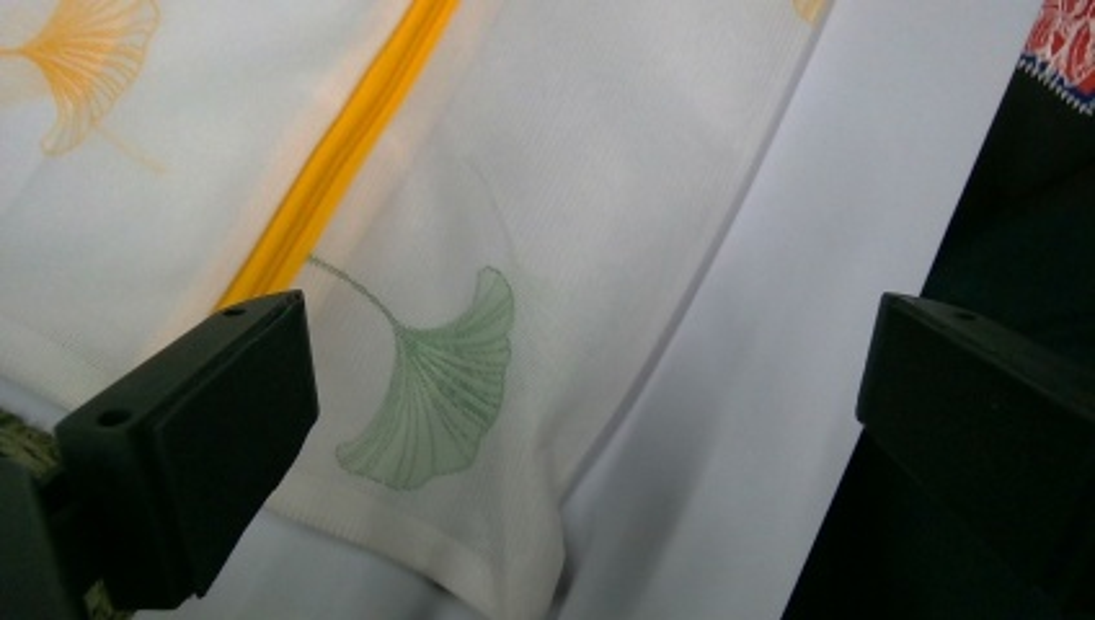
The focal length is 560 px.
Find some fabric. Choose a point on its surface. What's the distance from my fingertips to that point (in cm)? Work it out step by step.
Where the fingertips would meet: pixel (597, 320), depth: about 11.2 cm
Fabric: pixel (497, 280), depth: about 13.9 cm
Forward = object depth - fingertip depth = 13.9 - 11.2 = 2.7 cm
Right of the fingertips: about -2.2 cm
Down from the fingertips: about -0.9 cm
Total distance = sqrt(forward^2 + right^2 + down^2) = sqrt(2.7^2 + (-2.2)^2 + (-0.9)^2) = 3.6 cm
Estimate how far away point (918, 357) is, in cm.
7.8
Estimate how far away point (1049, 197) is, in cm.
19.6
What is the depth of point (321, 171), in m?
0.140
